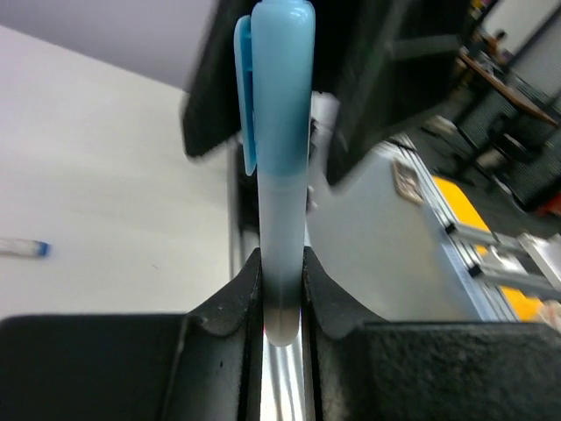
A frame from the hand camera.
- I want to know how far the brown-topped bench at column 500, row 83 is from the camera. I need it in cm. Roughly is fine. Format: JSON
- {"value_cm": 300}
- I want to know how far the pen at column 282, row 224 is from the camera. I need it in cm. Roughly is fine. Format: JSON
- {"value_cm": 9}
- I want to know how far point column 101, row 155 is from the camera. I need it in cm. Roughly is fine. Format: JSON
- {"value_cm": 47}
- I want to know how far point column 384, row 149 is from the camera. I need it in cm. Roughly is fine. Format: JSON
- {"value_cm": 93}
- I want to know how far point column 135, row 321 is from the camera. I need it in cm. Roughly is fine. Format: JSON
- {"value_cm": 4}
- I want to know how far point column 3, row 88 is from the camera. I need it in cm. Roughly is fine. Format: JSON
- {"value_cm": 47}
